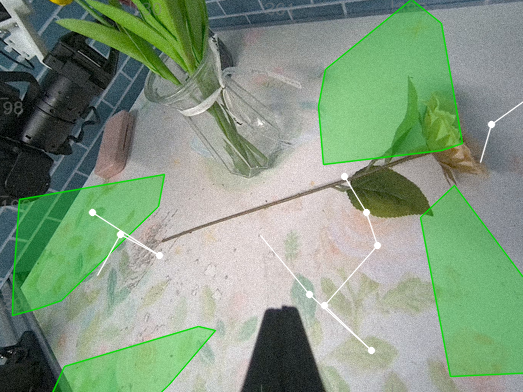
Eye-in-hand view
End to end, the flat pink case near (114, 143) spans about 16.2 cm.
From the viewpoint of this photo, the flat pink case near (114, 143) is 59.7 cm away.
